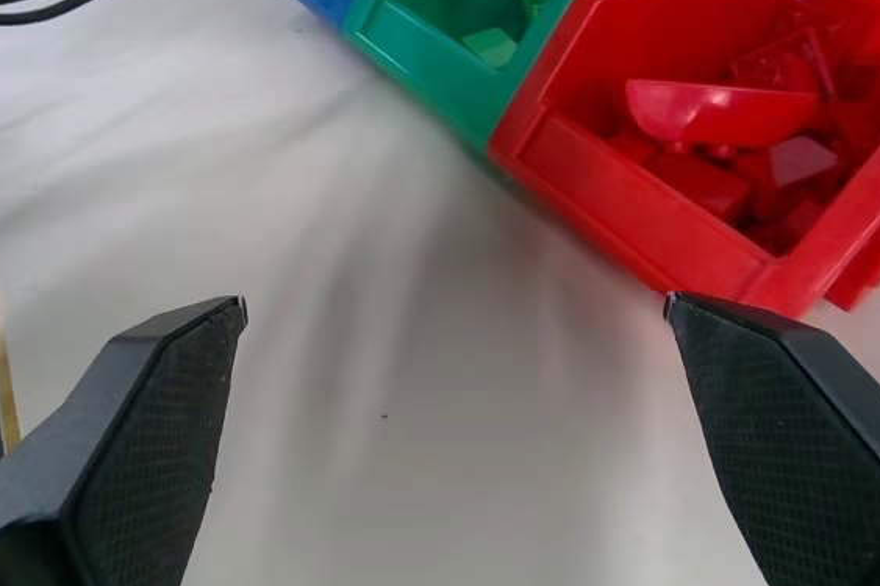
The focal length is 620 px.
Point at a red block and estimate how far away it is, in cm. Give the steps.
Location: (710, 186)
Opposite edges: (657, 158), (744, 206)
Span in pixels = sqrt((744 - 657)^2 + (206 - 158)^2) = 99 px
True span ≈ 3.3 cm
Distance = focal length * true span / span in pixels = 620 * 3.3 / 99 = 20.7 cm
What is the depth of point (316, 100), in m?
0.319
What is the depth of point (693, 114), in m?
0.206
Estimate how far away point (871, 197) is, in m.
0.152
